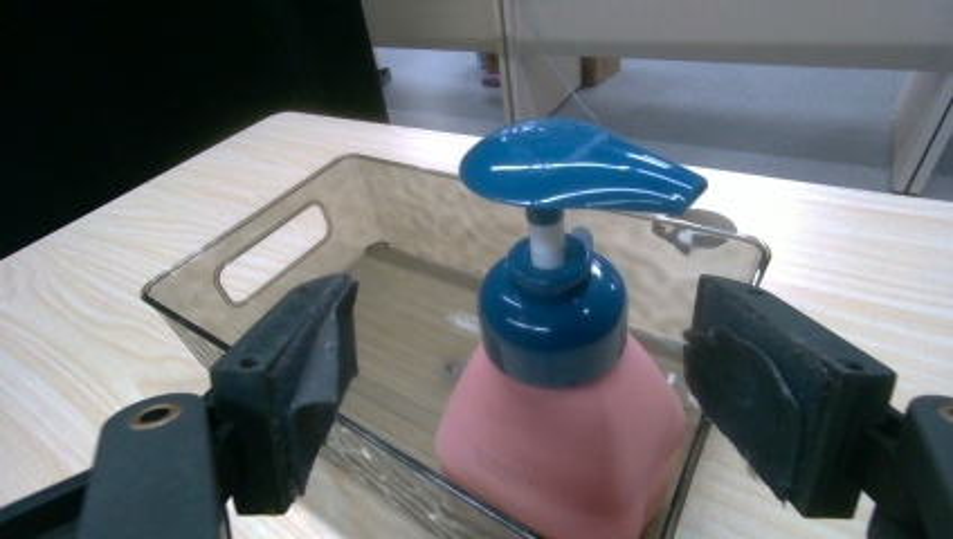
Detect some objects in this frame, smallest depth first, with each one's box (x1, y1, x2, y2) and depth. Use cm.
pink soap dispenser bottle: [436, 119, 706, 539]; 12.2 cm
transparent plastic basket: [142, 155, 769, 537]; 35.3 cm

